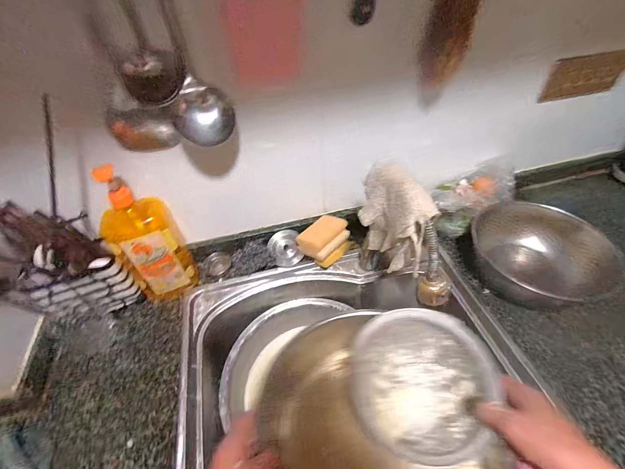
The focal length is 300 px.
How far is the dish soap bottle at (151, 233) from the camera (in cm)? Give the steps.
Endpoints: (95, 168), (184, 291)
Physical size ≈ 27.7 cm
Apparent size = √((184 − 95)² + (291 − 168)²) = 152 px
Depth = focal length × physical size ÷ apparent size = 300 × 27.7 ÷ 152 = 54.7 cm
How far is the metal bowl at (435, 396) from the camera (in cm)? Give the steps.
Endpoints: (426, 308), (426, 466)
Physical size ≈ 20.1 cm
Apparent size = 466 − 308 = 158 px
Depth = focal length × physical size ÷ apparent size = 300 × 20.1 ÷ 158 = 38.2 cm
